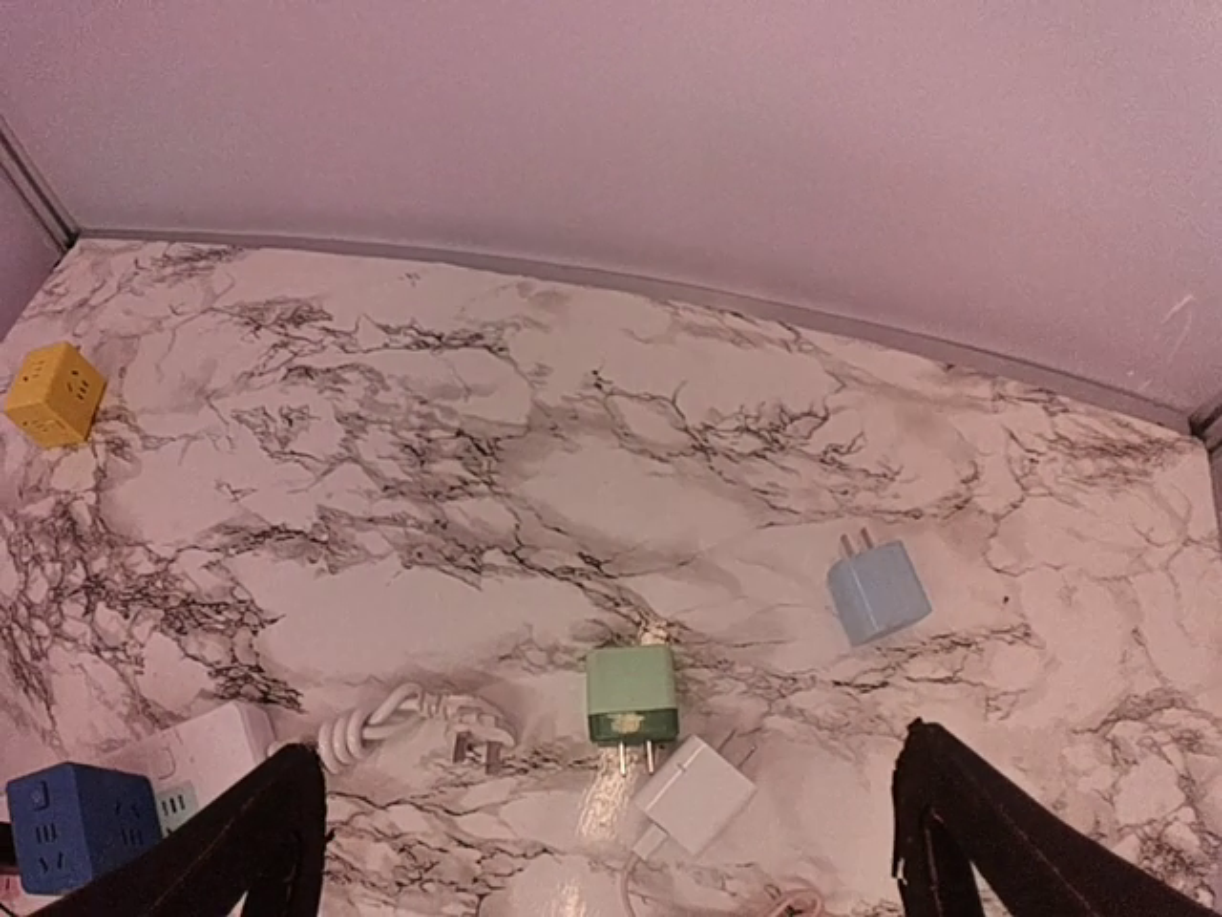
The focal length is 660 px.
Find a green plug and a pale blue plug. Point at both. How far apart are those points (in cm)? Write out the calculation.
Green plug: pixel (632, 698), depth ≈ 28.6 cm
Pale blue plug: pixel (879, 589), depth ≈ 30.3 cm
Difference across the image ≈ 13.1 cm
Depth difference = 30.3 - 28.6 = 1.7 cm
Straight-line distance = √(difference across the image² + depth difference²) = √(13.1² + 1.7²) = 13.2 cm
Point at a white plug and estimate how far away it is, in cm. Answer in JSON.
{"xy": [694, 795], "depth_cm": 26.2}
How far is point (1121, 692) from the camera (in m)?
0.28
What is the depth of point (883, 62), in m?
0.28
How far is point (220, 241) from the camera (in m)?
0.52
